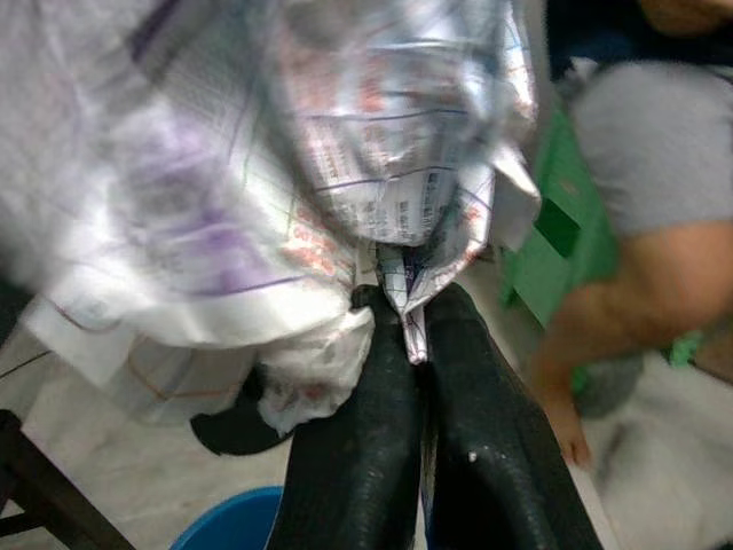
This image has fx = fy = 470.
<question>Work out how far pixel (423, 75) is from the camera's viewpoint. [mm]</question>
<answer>70 mm</answer>
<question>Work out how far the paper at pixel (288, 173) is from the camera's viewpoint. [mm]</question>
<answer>71 mm</answer>
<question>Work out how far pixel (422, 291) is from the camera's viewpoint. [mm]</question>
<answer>74 mm</answer>
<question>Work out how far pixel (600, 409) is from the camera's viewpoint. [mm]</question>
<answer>924 mm</answer>
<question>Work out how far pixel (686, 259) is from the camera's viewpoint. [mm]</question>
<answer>561 mm</answer>
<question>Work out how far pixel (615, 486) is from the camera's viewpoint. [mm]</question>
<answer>836 mm</answer>
